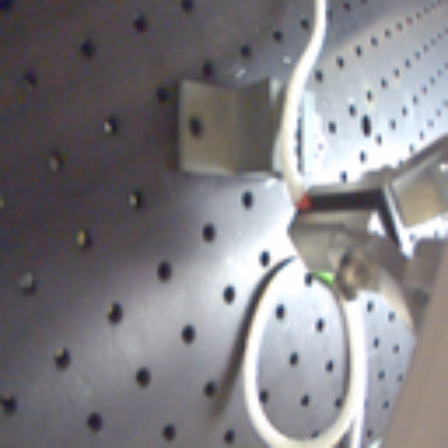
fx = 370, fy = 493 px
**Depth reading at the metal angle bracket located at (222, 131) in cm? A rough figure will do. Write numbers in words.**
sixteen centimetres

